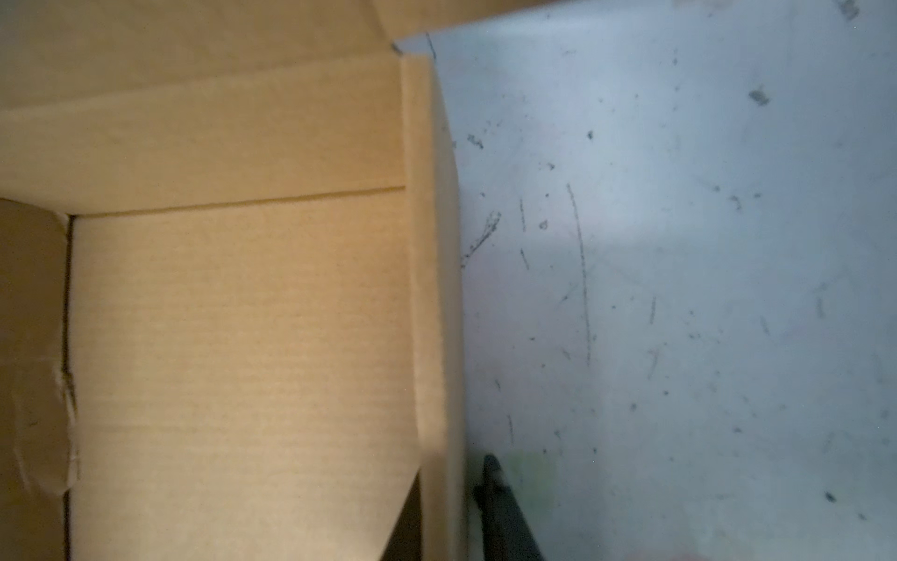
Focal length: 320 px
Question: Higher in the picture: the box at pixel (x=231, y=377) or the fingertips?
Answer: The box at pixel (x=231, y=377)

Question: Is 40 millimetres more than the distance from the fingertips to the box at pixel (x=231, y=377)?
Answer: No

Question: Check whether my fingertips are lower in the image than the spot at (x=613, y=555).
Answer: No

